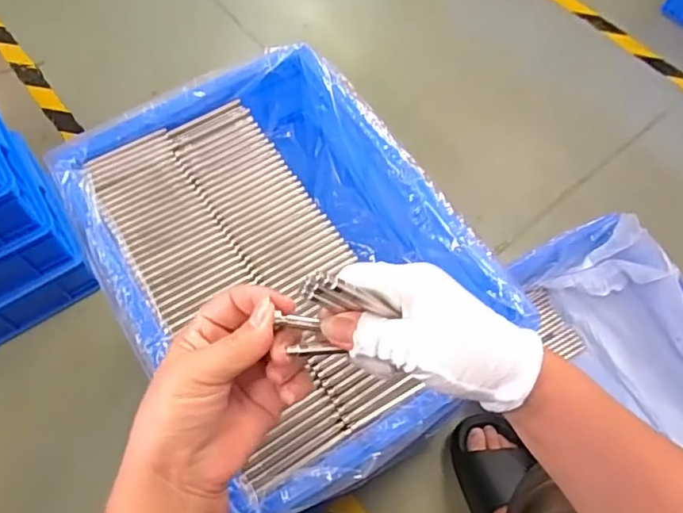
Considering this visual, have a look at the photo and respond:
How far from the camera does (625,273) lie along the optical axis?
0.872 metres

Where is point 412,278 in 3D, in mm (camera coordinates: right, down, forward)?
(41, 13, 329)

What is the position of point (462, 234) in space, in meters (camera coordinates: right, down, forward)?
(0.113, -0.021, 0.527)

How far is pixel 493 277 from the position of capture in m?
0.509

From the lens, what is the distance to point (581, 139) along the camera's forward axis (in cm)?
105.3

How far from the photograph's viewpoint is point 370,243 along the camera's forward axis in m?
0.638

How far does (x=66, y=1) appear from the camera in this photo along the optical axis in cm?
131.6

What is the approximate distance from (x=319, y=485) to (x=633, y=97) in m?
0.986

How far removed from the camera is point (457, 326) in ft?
1.054

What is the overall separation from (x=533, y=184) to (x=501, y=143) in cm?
9.4

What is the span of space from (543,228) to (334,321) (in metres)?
0.803

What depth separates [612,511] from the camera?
12.74 inches

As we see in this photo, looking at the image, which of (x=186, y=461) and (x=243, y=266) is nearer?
(x=186, y=461)

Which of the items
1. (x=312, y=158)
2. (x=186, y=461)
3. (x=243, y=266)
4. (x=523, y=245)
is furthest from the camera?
(x=523, y=245)

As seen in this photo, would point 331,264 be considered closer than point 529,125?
Yes

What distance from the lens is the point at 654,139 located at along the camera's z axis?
1074 millimetres

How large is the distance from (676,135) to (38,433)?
122.2 cm

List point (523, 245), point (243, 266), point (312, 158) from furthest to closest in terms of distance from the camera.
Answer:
point (523, 245)
point (312, 158)
point (243, 266)

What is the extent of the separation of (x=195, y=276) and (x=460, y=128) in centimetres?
66.7

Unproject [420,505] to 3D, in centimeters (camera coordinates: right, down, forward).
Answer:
(11.0, 34.9, 81.4)

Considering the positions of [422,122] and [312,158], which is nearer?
[312,158]

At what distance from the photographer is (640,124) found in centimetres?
107.3

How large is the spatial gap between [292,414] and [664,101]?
989 mm
